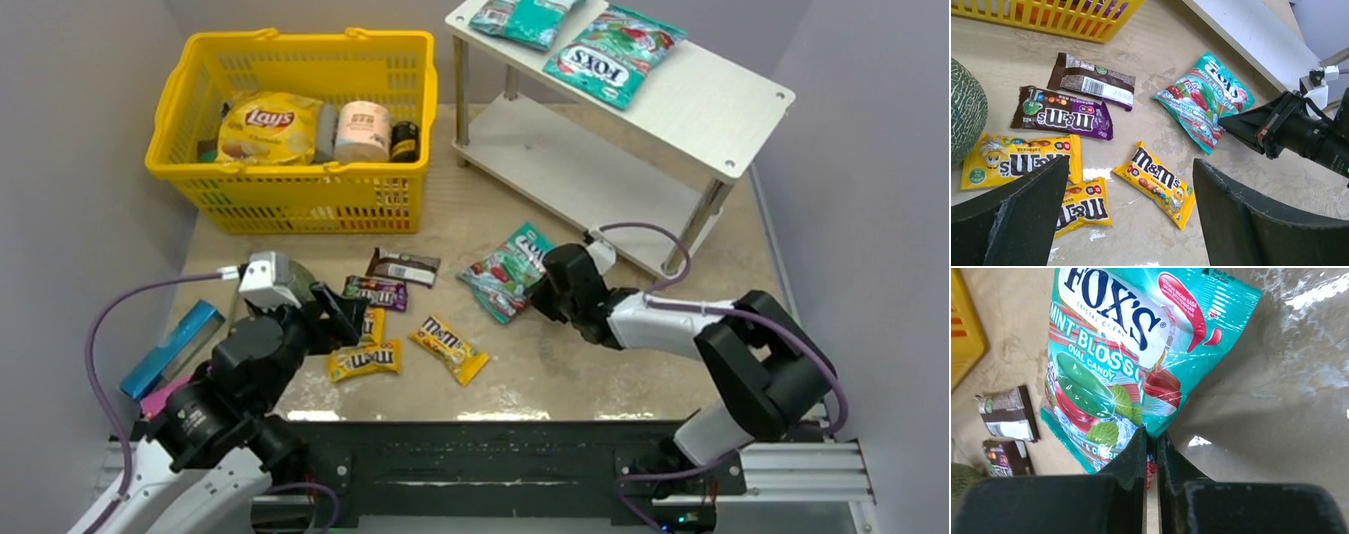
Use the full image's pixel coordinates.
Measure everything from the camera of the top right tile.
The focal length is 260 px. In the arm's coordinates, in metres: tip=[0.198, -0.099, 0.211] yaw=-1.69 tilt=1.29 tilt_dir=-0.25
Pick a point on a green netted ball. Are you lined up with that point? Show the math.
Green netted ball: pixel (952, 110)
Where the gripper would land if lowered vertically: (1069, 200)
Gap right in the image: about -0.114 m
Gap up in the image: about 0.053 m
Image right, in the arm's axes = (cos(yaw), sin(yaw)) = (cos(-1.69), sin(-1.69)) = (-0.119, -0.993)
Image up, in the arm's axes = (-sin(yaw), cos(yaw)) = (0.993, -0.119)
Move = gap right * image right + gap up * image up = -0.114 * (-0.119, -0.993) + 0.053 * (0.993, -0.119) = (0.066, 0.107) m
New position = tip + move = (0.198, -0.099) + (0.066, 0.107) = (0.264, 0.008) m
Distance to move = sqrt(0.066^2 + 0.107^2) = 0.126 m
Lined up (within 0.02 m)? 0.126 >= 0.02, so no
